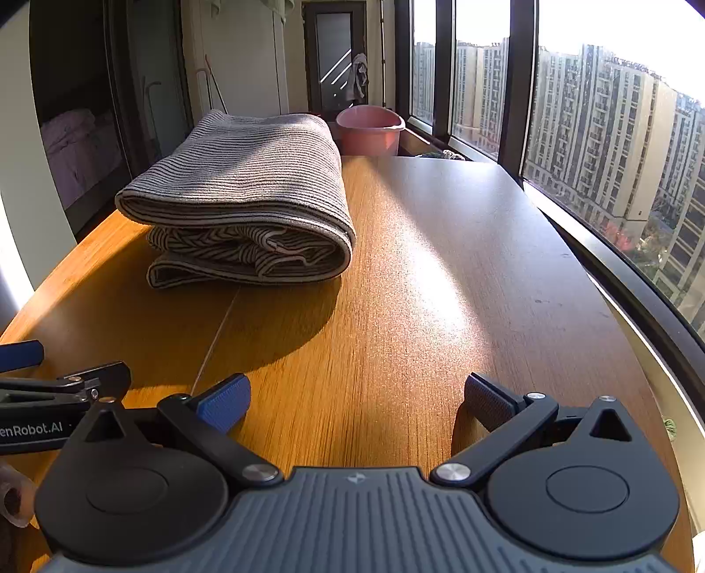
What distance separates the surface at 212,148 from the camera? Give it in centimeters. About 22.7 centimeters.
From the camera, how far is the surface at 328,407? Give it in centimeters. About 14.7 centimeters.
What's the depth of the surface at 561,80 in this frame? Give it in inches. About 29.9 inches.
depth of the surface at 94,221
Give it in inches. About 58.9 inches.
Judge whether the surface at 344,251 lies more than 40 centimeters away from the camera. No.
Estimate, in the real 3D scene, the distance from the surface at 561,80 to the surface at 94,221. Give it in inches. About 95.4 inches.
